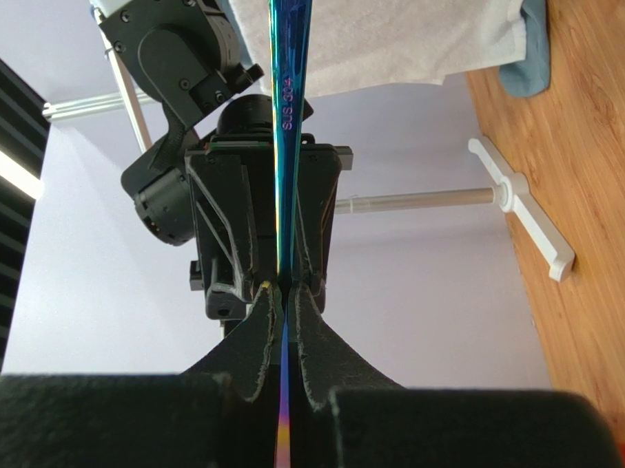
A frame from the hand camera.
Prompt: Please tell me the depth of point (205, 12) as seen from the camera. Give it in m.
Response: 0.25 m

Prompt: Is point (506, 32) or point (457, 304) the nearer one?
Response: point (506, 32)

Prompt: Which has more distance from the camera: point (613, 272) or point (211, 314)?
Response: point (613, 272)

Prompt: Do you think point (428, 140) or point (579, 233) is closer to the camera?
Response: point (579, 233)

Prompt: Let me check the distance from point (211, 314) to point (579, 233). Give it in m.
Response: 0.47 m

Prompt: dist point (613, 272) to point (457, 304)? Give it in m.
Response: 0.29 m

